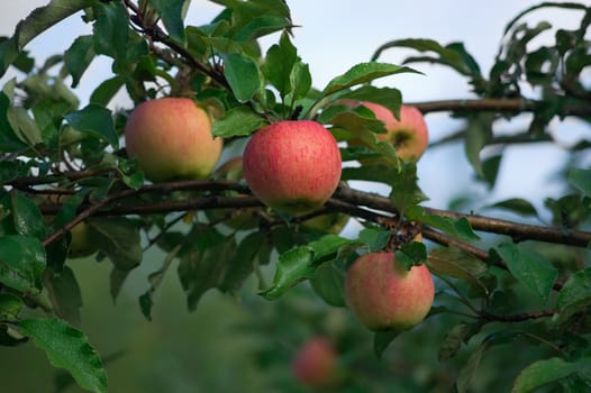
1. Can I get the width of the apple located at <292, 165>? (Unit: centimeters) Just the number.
6.7
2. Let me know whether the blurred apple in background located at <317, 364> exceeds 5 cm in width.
Yes
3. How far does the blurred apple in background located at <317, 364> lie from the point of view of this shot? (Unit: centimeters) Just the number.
192.8
